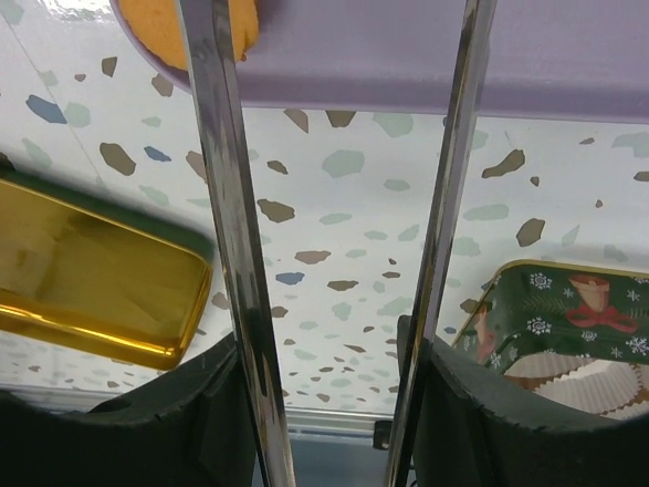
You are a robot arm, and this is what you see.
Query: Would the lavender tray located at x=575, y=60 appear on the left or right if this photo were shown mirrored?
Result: left
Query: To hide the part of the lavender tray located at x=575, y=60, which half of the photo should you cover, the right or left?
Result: right
